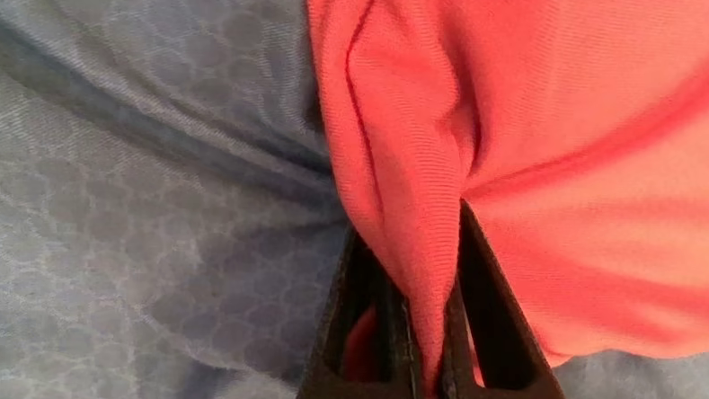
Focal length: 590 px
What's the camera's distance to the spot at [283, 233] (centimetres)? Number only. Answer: 11.8
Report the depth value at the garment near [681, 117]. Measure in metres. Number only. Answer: 0.122
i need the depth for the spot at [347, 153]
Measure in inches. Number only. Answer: 3.9
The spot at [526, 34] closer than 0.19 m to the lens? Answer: yes
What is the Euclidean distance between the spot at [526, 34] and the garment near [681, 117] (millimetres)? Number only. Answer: 44
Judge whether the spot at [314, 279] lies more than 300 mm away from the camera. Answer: no
